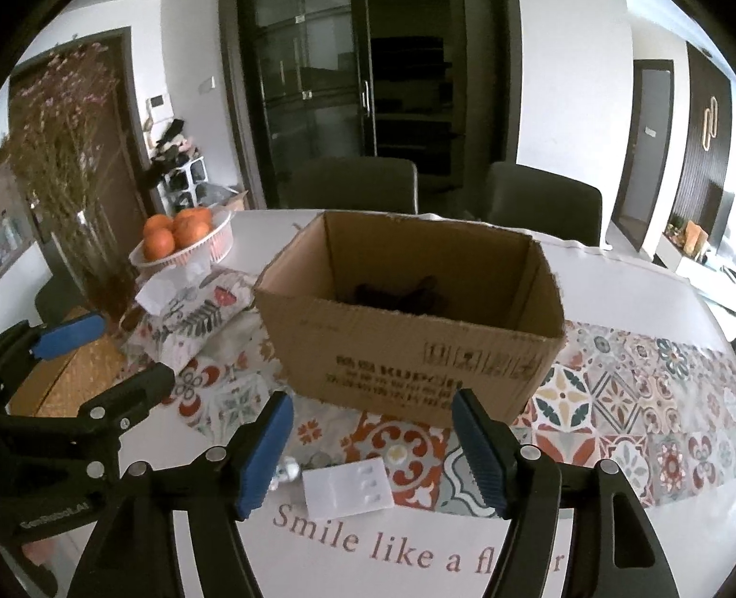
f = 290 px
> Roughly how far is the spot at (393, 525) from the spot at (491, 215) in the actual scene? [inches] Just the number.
31.0
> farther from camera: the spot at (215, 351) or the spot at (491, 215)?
spot at (491, 215)
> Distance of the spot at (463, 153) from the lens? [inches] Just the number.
56.6
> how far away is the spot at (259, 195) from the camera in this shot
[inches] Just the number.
69.6
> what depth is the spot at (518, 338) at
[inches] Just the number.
6.4
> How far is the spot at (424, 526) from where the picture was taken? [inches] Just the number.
7.6
